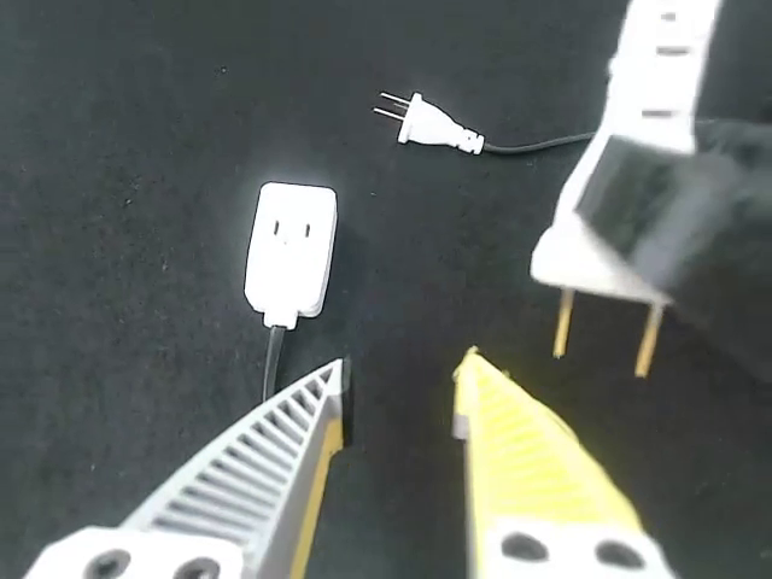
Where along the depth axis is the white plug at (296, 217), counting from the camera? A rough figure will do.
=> 22 centimeters
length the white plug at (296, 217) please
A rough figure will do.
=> 6 centimeters
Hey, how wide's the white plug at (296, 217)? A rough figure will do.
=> 3 centimeters
